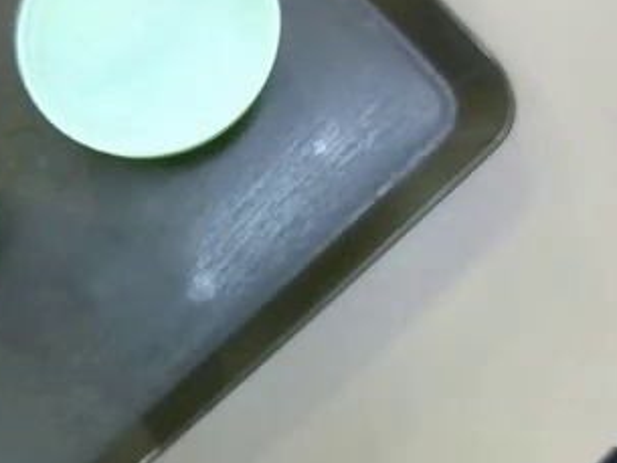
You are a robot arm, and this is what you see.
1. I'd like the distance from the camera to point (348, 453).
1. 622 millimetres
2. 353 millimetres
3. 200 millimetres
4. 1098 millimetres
2.
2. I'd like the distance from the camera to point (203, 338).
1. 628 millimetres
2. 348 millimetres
2.
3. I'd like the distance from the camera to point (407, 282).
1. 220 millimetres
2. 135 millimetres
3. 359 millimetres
3.
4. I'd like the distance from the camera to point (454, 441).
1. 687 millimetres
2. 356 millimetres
2.
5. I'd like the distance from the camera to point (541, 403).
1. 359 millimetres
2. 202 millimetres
1.
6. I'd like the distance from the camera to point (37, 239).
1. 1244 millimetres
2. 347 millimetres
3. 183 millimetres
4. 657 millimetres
2.
